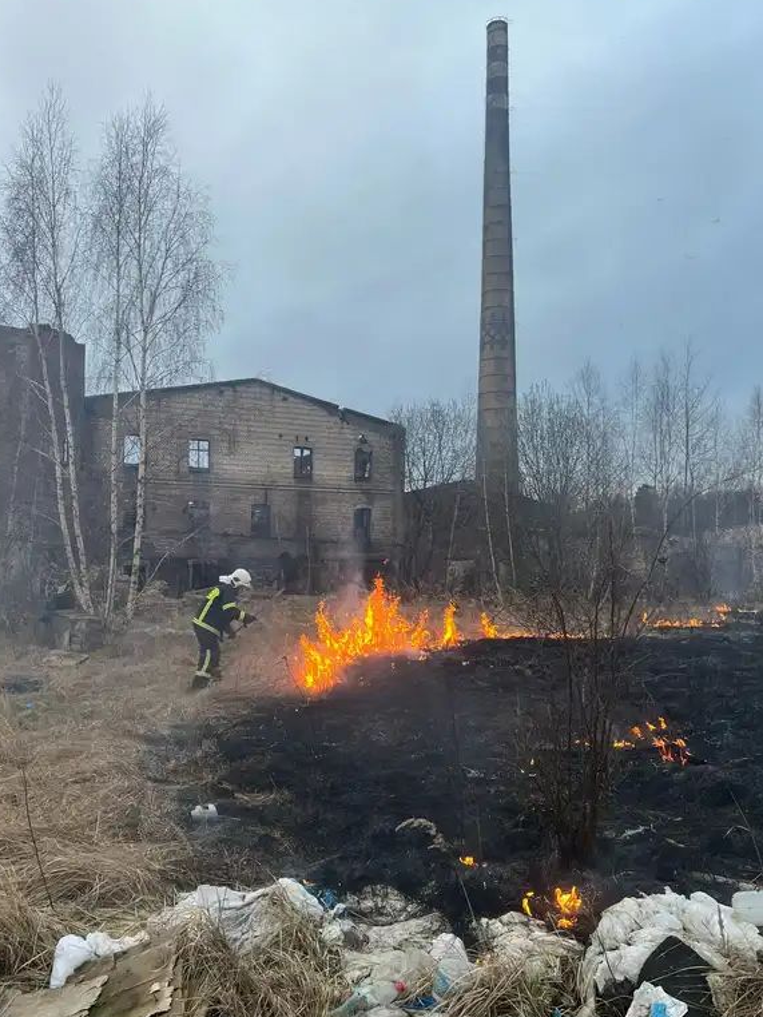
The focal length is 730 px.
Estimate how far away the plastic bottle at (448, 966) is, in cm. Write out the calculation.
Edges: (444, 933), (449, 994)
Actual size ≈ 26.7 cm
Size in pixels = √((449 - 444)² + (994 - 933)²) = 61 px
Depth = focal length · actual size / size in pixels = 730 · 26.7 / 61 = 319.5 cm
